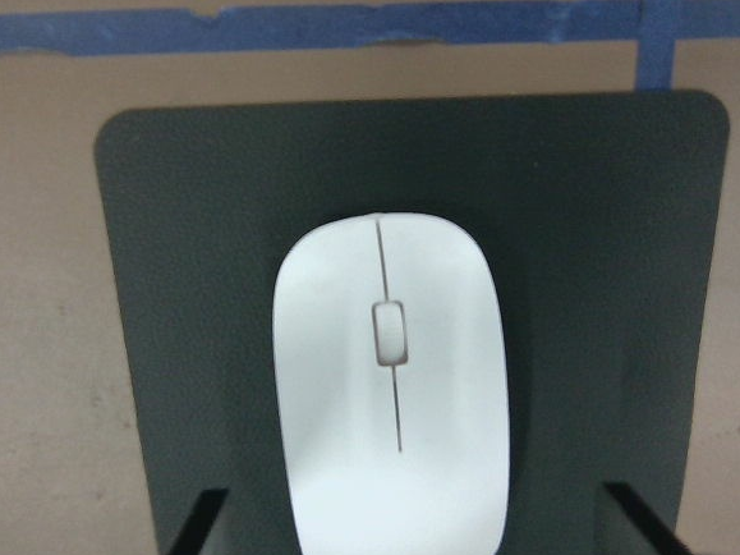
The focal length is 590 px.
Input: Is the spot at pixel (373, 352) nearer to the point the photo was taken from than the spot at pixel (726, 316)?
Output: yes
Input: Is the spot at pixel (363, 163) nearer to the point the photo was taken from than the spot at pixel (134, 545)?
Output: yes
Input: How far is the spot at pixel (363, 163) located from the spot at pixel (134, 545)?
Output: around 0.130 m
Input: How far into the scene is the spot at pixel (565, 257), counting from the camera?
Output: around 0.162 m
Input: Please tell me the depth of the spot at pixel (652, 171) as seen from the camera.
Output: around 0.158 m
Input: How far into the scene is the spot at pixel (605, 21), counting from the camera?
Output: around 0.147 m
